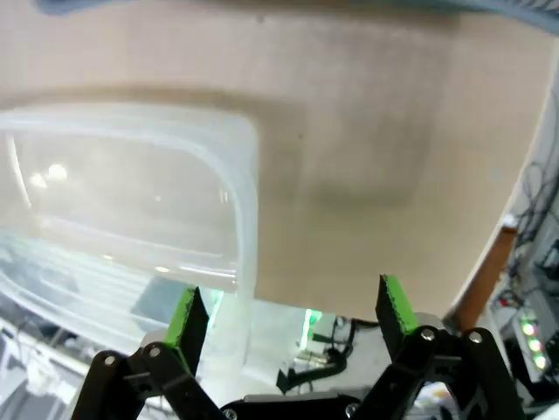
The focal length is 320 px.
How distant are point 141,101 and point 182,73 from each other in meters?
0.043

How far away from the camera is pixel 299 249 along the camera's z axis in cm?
27.4

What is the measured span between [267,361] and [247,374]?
3.3cm

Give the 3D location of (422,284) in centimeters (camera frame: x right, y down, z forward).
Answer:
(13.4, 6.4, 27.5)

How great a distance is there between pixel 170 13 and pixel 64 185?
0.210m

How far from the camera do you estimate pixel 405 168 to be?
0.717ft

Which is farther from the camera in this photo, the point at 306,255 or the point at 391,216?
the point at 306,255

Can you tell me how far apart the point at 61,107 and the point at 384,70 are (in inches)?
10.84

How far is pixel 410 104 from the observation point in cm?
19.4

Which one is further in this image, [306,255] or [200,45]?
[306,255]

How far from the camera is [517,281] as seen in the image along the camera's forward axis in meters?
1.297

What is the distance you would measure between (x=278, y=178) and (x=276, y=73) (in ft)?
0.259

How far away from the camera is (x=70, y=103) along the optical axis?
0.754 ft

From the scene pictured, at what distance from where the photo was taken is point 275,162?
234 mm

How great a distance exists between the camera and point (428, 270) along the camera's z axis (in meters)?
0.265

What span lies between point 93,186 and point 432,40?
1.032ft

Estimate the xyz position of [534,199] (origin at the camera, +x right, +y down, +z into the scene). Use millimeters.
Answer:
(1119, -78, 1078)

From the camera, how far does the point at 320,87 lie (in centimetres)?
19.9

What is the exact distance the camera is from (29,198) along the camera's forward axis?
30.3 centimetres

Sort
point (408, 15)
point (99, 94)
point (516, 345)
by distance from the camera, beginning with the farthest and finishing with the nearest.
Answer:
point (516, 345)
point (99, 94)
point (408, 15)

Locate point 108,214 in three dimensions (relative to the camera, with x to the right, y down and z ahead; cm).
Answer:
(-17.4, -0.2, 29.0)

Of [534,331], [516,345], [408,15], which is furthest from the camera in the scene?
[516,345]

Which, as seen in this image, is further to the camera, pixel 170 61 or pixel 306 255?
pixel 306 255
